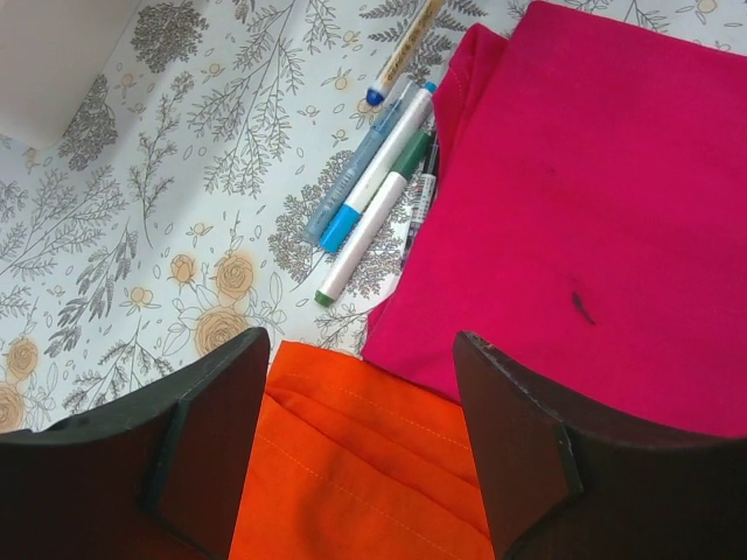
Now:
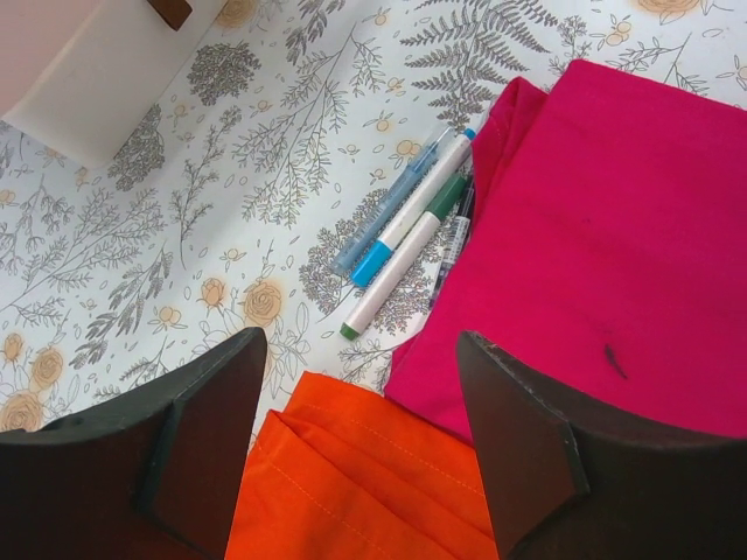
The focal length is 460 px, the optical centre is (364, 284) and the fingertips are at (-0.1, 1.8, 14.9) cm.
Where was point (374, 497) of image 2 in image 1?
[358, 457]
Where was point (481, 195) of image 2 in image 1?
[445, 151]
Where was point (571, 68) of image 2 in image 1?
[530, 10]
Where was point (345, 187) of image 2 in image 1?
[307, 151]
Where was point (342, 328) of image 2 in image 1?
[316, 295]
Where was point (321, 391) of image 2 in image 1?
[300, 359]
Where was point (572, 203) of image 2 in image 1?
[536, 154]
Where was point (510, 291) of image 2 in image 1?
[479, 246]
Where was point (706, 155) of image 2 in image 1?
[667, 96]
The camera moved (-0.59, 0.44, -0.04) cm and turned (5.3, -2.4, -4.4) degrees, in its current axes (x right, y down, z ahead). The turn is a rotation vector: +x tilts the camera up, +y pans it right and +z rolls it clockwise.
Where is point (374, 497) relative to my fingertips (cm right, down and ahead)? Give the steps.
Match in image 1: (358, 457)
Lens distortion: small
Corrected for the turn = (358, 457) rotated by (-5.3, 2.4, 4.4) degrees = (362, 507)
Disparity in x = 362 − 374 = -12 px
Pixels from centre = 362 − 364 = -2 px
Depth = (focal length × move right − pixels from centre × move ahead) / disparity = (460 × (-0.59) − (-2) × (-0.04)) / (-12) = (-271.4 − 0.08) / (-12) = -271.48 / (-12) = 22.6 cm
Right of the camera = (x − centre x) × depth / focal length = (374 − 364) × 22.6 / 460 = 0.5 cm
Down from the camera = (y − centre y) × depth / focal length = (497 − 284) × 22.6 / 460 = 10.5 cm
From the fingertips = (right, down, depth) − fingertips = (0.5, 10.5, 22.6) − (-0.1, 1.8, 14.9) = (0.6, 8.7, 7.7) cm
If I closed now, would that point be between the fingertips? no
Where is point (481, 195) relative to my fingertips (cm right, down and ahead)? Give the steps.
Match in image 1: (445, 151)
Lens distortion: small
Corrected for the turn = (445, 151) rotated by (-5.3, 2.4, 4.4) degrees = (471, 202)
Disparity in x = 471 − 481 = -10 px
Pixels from centre = 471 − 364 = 107 px
Depth = (focal length × move right − pixels from centre × move ahead) / disparity = (460 × (-0.59) − 107 × (-0.04)) / (-10) = (-271.4 − (-4.28)) / (-10) = -267.12 / (-10) = 26.7 cm
Right of the camera = (x − centre x) × depth / focal length = (481 − 364) × 26.7 / 460 = 6.8 cm
Down from the camera = (y − centre y) × depth / focal length = (195 − 284) × 26.7 / 460 = -5.2 cm
From the fingertips = (right, down, depth) − fingertips = (6.8, -5.2, 26.7) − (-0.1, 1.8, 14.9) = (6.9, -7.0, 11.8) cm
If I closed now, would that point be between the fingertips? no
